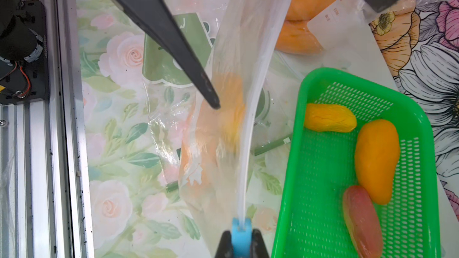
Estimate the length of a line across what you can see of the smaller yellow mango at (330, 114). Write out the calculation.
True span: about 4.9 cm
Opposite edges: (330, 130), (331, 104)
Span in the image = sqrt((331 - 330)^2 + (130 - 104)^2) = 26 px
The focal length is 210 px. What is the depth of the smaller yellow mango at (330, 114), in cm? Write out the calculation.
Depth = focal length * true span / span in the image = 210 * 4.9 / 26 = 39.6 cm
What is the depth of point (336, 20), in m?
0.37
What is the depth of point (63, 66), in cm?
39.7
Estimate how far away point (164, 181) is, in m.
0.37
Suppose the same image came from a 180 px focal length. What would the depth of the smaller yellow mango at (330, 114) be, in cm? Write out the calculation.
Depth = focal length * true span / span in the image = 180 * 4.9 / 26 = 33.9 cm
